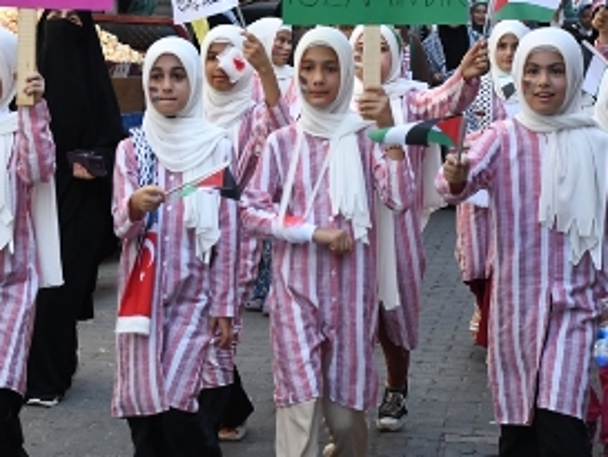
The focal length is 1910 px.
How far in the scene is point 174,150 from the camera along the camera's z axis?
238 inches

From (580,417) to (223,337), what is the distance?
112 cm

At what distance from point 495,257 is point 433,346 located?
404 cm

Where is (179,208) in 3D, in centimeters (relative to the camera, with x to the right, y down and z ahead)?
(-39, -6, 597)

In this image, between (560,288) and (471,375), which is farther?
(471,375)

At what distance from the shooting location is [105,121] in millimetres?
8469

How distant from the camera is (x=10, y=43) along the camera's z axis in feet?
19.9

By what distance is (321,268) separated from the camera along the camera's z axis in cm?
589

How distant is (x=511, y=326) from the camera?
5.79 meters

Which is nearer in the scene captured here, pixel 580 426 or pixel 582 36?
pixel 580 426

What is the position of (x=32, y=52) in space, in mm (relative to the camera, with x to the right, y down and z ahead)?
(-841, -545, 5906)

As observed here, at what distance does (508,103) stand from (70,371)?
8.81 feet

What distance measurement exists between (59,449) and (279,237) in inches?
75.2

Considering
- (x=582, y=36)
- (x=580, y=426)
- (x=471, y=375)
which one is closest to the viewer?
(x=580, y=426)

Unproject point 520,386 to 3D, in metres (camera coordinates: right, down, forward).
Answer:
(0.64, 0.47, 5.73)

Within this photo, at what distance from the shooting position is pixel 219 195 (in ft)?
19.6

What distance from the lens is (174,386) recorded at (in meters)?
5.87

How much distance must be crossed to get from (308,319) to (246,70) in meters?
2.67

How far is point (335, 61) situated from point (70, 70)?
2573mm

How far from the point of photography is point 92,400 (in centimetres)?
832

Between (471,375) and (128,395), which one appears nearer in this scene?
(128,395)

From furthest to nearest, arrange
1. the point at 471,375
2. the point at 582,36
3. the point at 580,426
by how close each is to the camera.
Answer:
the point at 582,36, the point at 471,375, the point at 580,426

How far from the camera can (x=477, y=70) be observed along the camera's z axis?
671 centimetres
